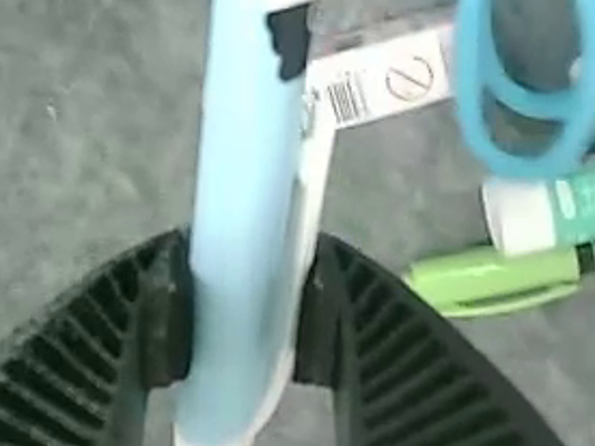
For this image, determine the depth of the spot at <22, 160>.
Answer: 22.6 cm
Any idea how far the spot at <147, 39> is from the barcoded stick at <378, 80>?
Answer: 5.3 cm
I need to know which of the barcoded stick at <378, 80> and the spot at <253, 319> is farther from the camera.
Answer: the barcoded stick at <378, 80>
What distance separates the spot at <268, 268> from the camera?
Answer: 12.3 cm
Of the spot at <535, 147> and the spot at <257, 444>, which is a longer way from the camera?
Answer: the spot at <257, 444>
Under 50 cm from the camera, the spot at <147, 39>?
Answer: yes
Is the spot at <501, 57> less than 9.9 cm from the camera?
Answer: no
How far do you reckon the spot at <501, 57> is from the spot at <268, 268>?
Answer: 11.6 cm
